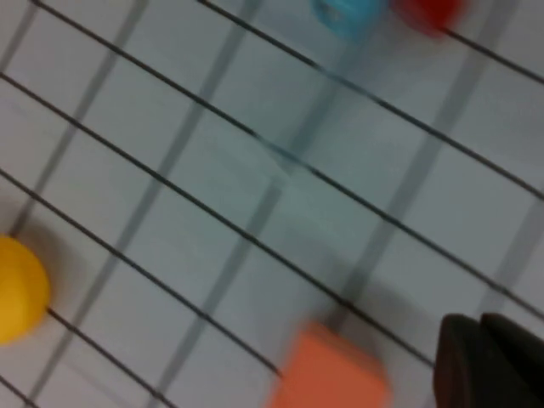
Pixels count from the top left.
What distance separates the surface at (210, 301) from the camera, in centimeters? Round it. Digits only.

23

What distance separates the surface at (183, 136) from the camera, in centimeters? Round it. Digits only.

24

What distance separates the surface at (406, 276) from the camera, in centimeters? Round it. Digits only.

22

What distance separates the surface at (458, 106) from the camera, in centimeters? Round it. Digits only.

23

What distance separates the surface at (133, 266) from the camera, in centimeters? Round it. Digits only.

24

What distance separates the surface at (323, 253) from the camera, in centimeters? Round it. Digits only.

23

